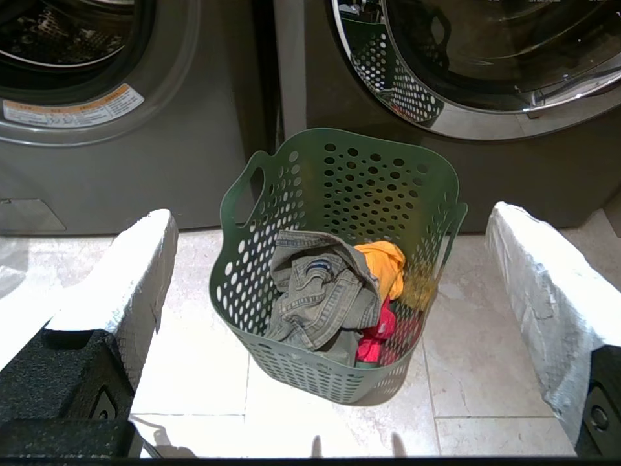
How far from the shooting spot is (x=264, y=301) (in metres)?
0.761

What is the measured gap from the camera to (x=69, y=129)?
28.34 inches

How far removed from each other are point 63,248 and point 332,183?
644mm

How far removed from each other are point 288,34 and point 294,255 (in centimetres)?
36.0

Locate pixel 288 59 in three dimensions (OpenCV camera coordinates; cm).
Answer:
(-3.5, -26.1, 62.5)

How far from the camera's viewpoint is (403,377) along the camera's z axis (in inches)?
30.63

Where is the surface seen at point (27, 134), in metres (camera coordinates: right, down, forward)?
(-0.499, -0.174, 0.714)

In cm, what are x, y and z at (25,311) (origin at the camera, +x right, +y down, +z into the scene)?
(-60.3, 16.6, 85.5)

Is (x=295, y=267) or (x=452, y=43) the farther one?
(x=295, y=267)

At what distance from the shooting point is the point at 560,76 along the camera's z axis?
0.635 meters

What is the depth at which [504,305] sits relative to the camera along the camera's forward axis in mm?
860

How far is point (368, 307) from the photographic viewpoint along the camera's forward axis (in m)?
0.685

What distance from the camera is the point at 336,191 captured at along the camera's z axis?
81.5 cm

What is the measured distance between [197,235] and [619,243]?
3.150 feet

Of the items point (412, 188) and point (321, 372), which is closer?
point (321, 372)

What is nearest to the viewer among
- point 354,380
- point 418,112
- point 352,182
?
point 354,380

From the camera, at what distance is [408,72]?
59.5 cm

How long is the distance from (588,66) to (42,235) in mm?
1117

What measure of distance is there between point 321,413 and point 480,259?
18.84 inches

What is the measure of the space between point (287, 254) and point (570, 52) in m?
0.534

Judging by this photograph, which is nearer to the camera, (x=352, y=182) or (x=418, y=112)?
(x=418, y=112)

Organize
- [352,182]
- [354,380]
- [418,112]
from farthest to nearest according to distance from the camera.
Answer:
[352,182] → [418,112] → [354,380]

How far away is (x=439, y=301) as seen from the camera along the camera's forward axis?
0.869m
